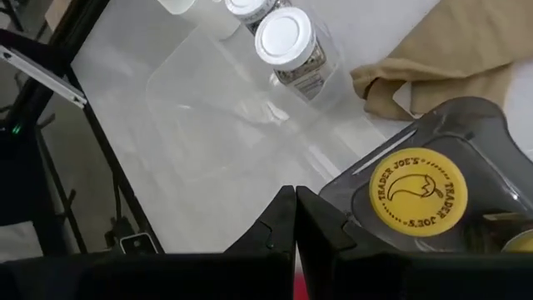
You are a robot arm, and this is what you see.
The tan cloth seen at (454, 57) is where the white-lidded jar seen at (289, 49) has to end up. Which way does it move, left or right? right
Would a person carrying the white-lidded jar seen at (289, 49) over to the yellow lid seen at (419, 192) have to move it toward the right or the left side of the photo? right
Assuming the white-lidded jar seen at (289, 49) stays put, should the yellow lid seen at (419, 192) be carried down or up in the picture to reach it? up
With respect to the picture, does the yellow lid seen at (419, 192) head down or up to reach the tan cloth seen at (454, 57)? up
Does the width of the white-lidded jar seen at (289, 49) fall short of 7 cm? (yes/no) yes
